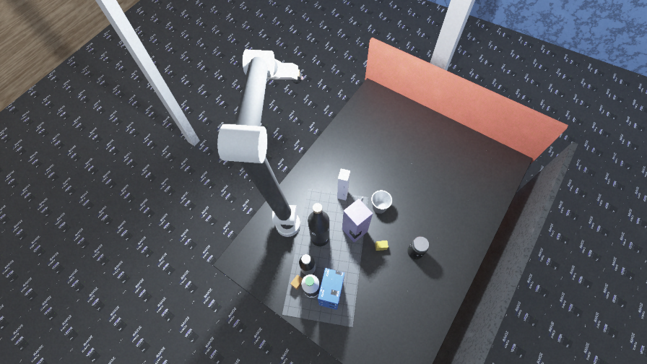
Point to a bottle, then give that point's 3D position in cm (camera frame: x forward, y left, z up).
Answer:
[318, 226], at (118.2, 1.6, -15.0)

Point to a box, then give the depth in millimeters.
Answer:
(356,220), 1202 millimeters

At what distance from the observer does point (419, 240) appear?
1.25 m

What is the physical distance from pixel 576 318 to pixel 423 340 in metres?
1.44

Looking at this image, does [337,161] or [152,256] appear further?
[152,256]

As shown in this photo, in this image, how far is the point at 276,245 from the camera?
4.488ft

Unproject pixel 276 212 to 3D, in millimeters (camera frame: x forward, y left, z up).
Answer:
(1156, 154, -101)

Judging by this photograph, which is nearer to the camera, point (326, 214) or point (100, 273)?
point (326, 214)

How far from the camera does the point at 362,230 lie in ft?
4.27

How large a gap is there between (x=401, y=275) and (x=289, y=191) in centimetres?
55.8

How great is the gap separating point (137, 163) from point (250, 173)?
2154mm

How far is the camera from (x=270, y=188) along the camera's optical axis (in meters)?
0.92

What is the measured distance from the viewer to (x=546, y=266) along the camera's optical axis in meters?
2.19

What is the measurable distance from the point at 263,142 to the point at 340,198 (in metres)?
0.78

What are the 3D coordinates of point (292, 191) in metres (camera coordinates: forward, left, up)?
(1.475, 0.132, -0.038)

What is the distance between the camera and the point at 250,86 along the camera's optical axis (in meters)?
0.87

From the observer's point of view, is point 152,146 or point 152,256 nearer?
point 152,256

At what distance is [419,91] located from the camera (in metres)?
1.61

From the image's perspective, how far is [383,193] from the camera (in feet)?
4.56
